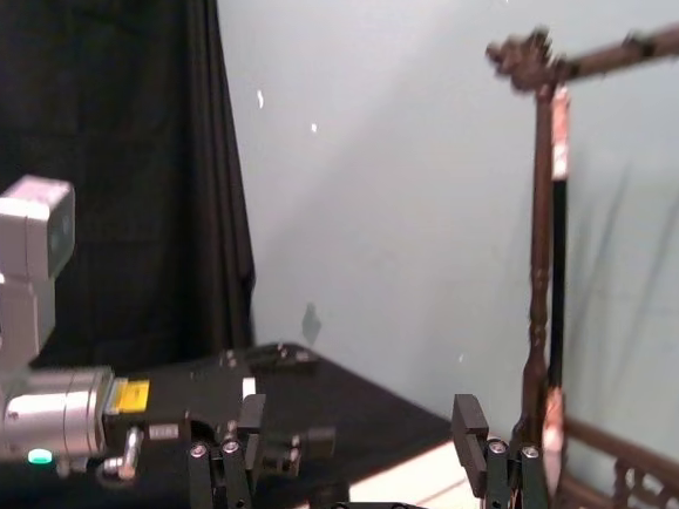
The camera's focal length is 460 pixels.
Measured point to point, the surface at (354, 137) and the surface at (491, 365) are 33.2 centimeters apart.
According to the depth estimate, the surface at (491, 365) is 46.5 centimeters from the camera.
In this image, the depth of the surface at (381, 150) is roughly 57.1 centimeters.
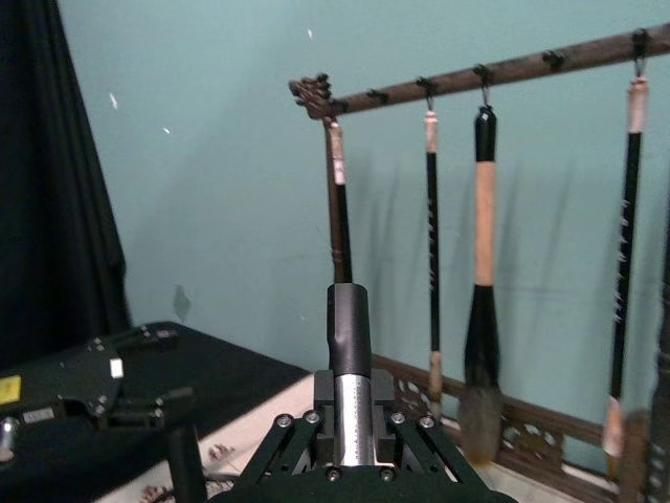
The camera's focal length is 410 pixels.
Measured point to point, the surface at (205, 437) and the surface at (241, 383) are 11.2 centimeters apart.
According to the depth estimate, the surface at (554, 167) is 34.3 centimeters from the camera.
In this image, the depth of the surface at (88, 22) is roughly 79.9 centimeters.
